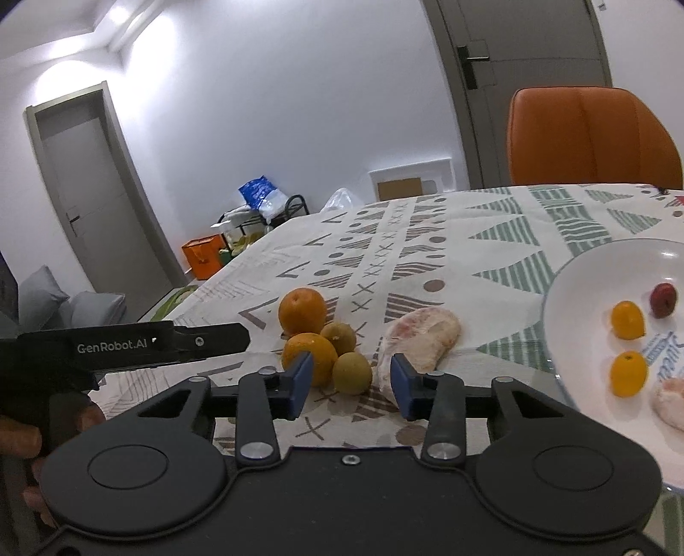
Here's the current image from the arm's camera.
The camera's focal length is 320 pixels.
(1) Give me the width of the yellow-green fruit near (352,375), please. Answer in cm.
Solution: 2.5 centimeters
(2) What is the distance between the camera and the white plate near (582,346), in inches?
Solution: 5.9 inches
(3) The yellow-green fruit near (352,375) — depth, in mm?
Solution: 189 millimeters
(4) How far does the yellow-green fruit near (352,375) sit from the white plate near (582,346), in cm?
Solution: 14.4 centimeters
